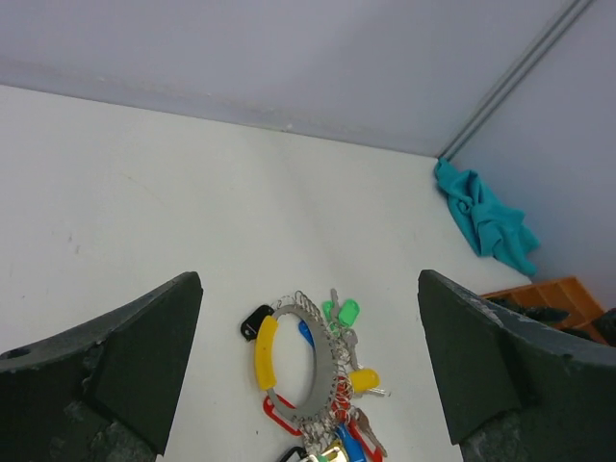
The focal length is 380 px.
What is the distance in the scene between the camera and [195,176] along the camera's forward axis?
0.506 metres

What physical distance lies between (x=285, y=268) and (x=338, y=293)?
7.7cm

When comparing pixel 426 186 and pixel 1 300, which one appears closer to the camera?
pixel 1 300

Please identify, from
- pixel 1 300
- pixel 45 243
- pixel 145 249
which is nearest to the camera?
pixel 1 300

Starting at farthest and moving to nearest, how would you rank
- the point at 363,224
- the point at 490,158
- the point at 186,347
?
1. the point at 490,158
2. the point at 363,224
3. the point at 186,347

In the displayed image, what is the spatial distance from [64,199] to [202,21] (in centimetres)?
30.3

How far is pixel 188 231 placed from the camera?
1.450 feet

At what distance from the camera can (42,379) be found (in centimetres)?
6.1

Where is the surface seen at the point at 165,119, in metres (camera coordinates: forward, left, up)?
(0.553, 0.220, 0.164)

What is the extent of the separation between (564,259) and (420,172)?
1.122 ft

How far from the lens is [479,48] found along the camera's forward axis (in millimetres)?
737

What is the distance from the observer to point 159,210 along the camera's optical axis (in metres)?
0.443

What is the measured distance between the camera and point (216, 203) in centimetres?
49.1

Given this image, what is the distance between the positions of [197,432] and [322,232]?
312 millimetres

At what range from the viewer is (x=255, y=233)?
1.606 ft

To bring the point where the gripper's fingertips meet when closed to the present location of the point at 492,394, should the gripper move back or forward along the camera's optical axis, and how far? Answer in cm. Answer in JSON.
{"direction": "back", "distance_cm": 6.2}

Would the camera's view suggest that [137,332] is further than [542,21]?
No

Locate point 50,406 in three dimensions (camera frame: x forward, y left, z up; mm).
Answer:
(63, 45, -30)

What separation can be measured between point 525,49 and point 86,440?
0.959 meters

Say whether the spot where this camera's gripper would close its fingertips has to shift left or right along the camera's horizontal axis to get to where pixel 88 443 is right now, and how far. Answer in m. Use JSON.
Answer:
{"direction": "left", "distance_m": 0.043}

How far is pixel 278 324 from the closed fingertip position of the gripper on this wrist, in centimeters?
27.3

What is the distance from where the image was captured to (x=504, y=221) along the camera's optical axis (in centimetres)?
75.0

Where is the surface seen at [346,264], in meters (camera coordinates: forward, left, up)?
(0.532, -0.047, -0.048)

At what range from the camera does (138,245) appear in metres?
0.400

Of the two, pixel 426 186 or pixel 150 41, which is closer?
pixel 150 41

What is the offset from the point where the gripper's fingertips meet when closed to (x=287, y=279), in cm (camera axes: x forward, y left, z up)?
(31.4, 3.0, -4.1)

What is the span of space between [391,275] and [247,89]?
381 mm
